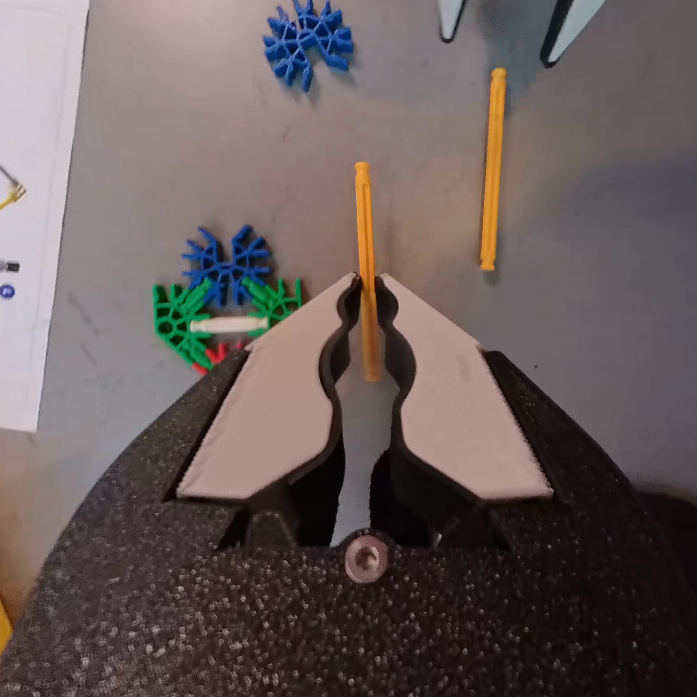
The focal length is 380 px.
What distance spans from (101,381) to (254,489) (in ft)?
0.470

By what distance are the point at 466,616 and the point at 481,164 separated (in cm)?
16.5

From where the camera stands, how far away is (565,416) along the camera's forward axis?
77mm

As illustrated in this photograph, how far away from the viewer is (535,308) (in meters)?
0.163

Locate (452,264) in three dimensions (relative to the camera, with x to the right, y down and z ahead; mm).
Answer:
(47, -39, 163)

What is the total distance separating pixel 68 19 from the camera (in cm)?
16.2

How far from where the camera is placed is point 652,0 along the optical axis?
14.5 centimetres

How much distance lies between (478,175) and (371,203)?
0.172ft

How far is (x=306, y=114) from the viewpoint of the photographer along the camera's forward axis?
0.161 meters

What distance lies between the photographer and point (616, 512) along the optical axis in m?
0.061

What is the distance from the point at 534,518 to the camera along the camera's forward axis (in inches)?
2.43

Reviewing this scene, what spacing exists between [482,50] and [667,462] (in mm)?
201

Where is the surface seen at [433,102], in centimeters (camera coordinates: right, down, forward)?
(3.8, -11.0, 15.7)

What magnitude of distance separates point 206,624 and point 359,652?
0.019 m

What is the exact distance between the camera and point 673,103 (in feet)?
0.491

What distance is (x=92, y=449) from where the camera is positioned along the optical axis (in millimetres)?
180

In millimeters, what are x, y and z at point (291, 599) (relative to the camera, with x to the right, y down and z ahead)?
(-7, 31, 52)

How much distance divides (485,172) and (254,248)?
0.105 m
